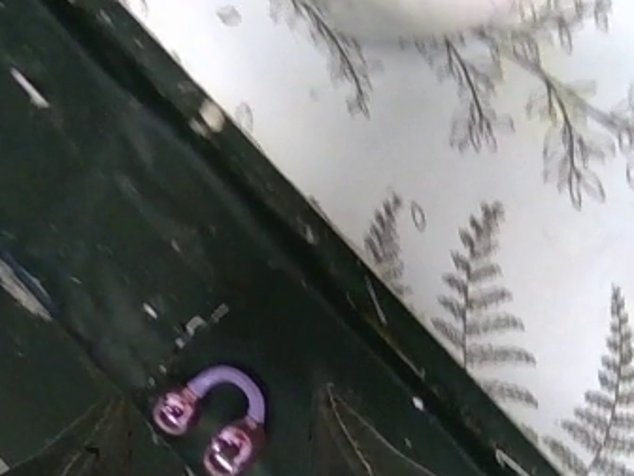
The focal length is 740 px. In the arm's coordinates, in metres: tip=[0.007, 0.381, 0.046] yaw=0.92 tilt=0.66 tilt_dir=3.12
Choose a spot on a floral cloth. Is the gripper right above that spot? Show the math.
Floral cloth: at (585, 182)
Spot straight below the gripper: (286, 347)
Error right in the image ~ 0.060 m
Error up in the image ~ 0.045 m
Image right, in the arm's axes = (cos(yaw), sin(yaw)) = (cos(0.92), sin(0.92)) = (0.606, 0.796)
Image up, in the arm's axes = (-sin(yaw), cos(yaw)) = (-0.796, 0.606)
Move = error right * image right + error up * image up = 0.060 * (0.606, 0.796) + 0.045 * (-0.796, 0.606) = (0.001, 0.075) m
Target = tip + move = (0.007, 0.381) + (0.001, 0.075) = (0.008, 0.456) m
Distance to move = sqrt(0.001**2 + 0.075**2) = 0.075 m
Lined up (within 0.02 m)? 0.075 >= 0.02, so no
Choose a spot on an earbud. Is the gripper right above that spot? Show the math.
Earbud: at (236, 442)
Spot straight below the gripper: (286, 347)
Error right in the image ~ -0.011 m
Error up in the image ~ -0.027 m
Image right, in the arm's axes = (cos(yaw), sin(yaw)) = (cos(0.92), sin(0.92)) = (0.606, 0.796)
Image up, in the arm's axes = (-sin(yaw), cos(yaw)) = (-0.796, 0.606)
Move = error right * image right + error up * image up = -0.011 * (0.606, 0.796) + (-0.027) * (-0.796, 0.606) = (0.015, -0.025) m
Target = tip + move = (0.007, 0.381) + (0.015, -0.025) = (0.022, 0.356) m
Distance to move = sqrt(0.015**2 + (-0.025)**2) = 0.029 m
Lined up (within 0.02 m)? 0.029 >= 0.02, so no
